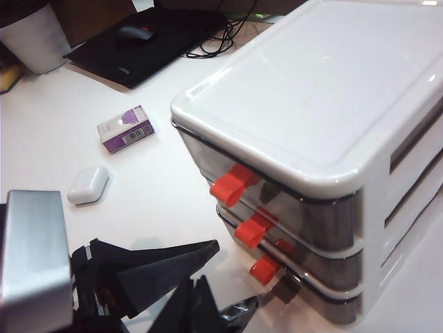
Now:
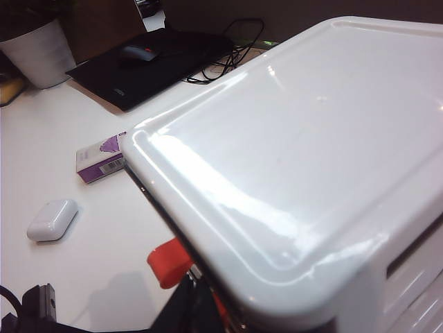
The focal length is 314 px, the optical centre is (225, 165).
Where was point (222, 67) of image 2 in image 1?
[219, 41]
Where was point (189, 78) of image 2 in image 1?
[188, 54]
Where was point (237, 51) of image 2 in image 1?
[232, 25]
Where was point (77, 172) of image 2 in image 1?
[103, 143]
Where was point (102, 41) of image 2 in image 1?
[94, 24]
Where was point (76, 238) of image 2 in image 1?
[113, 199]
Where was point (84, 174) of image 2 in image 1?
[109, 145]
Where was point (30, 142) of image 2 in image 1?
[42, 123]
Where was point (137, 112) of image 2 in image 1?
[143, 88]
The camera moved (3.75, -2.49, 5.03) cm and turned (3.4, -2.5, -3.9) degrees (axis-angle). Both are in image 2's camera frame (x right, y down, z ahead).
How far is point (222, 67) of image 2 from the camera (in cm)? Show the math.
Same point in image 1: (219, 41)
Lens distortion: small
With the camera's turn undone = (219, 41) rotated by (-3.4, 2.5, 3.9) degrees = (240, 62)
Shift in x = 240 - 222 = 18 px
Pixels from centre = 240 - 225 = 15 px
Depth = (focal length × move right - pixels from centre × move ahead) / shift = (314 × 3.75 - 15 × 5.03) / 18 = (1177.5 - 75.45) / 18 = 1102.05 / 18 = 61.2 cm
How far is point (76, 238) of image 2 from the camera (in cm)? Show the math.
Same point in image 1: (113, 199)
Lens distortion: small
With the camera's turn undone = (113, 199) rotated by (-3.4, 2.5, 3.9) degrees = (125, 210)
Shift in x = 125 - 76 = 49 px
Pixels from centre = 125 - 225 = -100 px
Depth = (focal length × move right - pixels from centre × move ahead) / shift = (314 × 3.75 - (-100) × 5.03) / 49 = (1177.5 - (-503)) / 49 = 1680.5 / 49 = 34.3 cm
